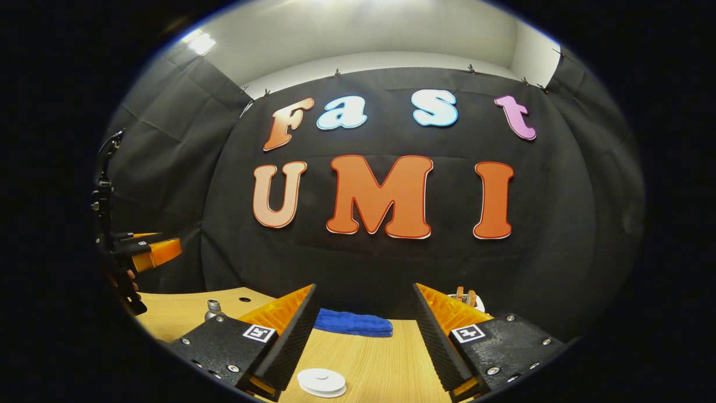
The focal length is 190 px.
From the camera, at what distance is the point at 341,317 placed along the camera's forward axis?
571 millimetres

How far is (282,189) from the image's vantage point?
736mm

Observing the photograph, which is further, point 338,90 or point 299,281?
point 338,90

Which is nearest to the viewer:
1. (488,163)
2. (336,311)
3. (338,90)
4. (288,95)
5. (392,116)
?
(488,163)

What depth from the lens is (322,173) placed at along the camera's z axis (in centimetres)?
69.7

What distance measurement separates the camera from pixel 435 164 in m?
0.59

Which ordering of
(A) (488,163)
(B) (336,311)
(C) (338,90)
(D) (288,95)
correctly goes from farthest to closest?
(D) (288,95) > (C) (338,90) > (B) (336,311) > (A) (488,163)

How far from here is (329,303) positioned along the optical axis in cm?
63.1

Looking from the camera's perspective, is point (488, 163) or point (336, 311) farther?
point (336, 311)

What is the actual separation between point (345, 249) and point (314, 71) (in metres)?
1.44

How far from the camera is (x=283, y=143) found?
0.81 metres

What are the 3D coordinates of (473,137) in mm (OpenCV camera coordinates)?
(450, -289, 592)

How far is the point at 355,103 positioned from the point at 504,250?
969 millimetres

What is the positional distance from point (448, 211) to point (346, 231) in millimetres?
354

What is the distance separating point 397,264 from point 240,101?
1.60 metres

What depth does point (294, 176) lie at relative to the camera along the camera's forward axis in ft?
2.39

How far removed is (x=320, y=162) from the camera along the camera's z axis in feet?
2.34

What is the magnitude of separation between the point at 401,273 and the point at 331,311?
33.4cm

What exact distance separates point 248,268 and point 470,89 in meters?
1.50

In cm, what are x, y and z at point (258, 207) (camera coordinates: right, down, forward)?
(-44.4, 2.6, 74.5)

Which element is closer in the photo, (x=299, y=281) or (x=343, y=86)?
(x=299, y=281)

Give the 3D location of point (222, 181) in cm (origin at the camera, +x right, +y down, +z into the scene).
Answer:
(-73.9, -12.8, 81.2)

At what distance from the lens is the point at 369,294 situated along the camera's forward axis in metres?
0.60
